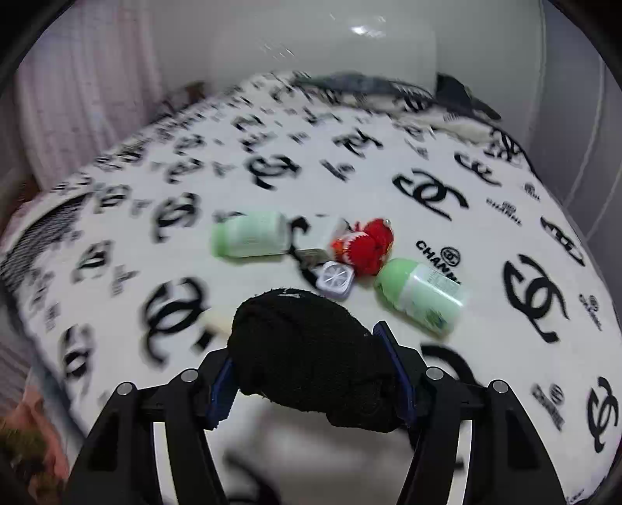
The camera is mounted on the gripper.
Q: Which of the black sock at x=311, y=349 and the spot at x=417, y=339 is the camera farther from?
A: the spot at x=417, y=339
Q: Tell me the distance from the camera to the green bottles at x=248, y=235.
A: 23.9cm
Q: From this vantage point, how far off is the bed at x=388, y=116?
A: 53.9cm
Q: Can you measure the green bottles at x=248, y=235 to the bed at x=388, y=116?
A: 56.4cm
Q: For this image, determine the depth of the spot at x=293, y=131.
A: 49.0cm
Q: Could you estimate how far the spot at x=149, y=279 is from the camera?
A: 25.6cm
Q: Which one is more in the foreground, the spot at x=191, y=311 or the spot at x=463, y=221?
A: the spot at x=191, y=311
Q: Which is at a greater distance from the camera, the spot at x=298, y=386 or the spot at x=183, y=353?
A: the spot at x=183, y=353
